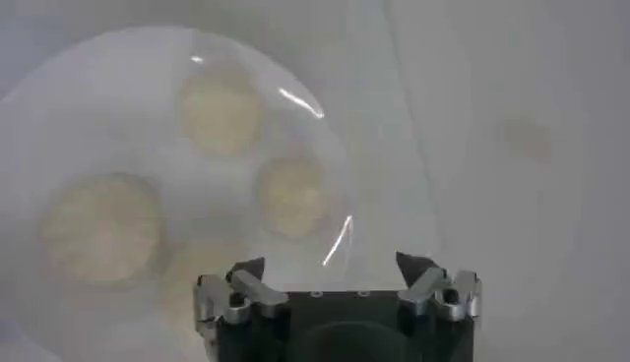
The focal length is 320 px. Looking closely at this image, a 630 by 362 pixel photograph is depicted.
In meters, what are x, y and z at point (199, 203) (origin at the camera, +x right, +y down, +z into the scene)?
(-0.108, 0.016, 0.294)

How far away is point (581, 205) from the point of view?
1.062 feet

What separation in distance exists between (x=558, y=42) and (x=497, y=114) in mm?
89

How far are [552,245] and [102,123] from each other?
18.12 inches

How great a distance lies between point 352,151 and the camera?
1.324 feet

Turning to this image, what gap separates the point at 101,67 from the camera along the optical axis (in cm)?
26.2

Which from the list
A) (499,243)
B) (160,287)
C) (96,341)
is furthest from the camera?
(499,243)

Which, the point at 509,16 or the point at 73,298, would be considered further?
the point at 509,16

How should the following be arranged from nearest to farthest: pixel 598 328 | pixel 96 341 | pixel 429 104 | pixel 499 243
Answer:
pixel 96 341 → pixel 598 328 → pixel 499 243 → pixel 429 104

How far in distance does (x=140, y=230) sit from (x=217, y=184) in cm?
7.7

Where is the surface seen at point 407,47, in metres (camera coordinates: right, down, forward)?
(0.134, -0.205, 0.476)

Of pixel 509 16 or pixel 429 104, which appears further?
pixel 429 104

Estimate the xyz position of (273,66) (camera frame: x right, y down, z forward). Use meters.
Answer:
(-0.047, -0.126, 0.339)

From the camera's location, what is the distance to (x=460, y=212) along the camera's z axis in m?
0.44

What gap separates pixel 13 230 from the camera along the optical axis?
0.22 meters

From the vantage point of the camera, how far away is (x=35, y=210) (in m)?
0.23

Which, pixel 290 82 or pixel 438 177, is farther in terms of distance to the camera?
pixel 438 177

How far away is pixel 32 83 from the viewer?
0.23 meters

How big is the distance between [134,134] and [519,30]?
41.1 cm

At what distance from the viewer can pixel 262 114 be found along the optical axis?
0.34 meters

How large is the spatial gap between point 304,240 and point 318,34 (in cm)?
26.2

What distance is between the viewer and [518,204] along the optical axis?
14.69 inches

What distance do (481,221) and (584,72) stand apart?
19.4 cm
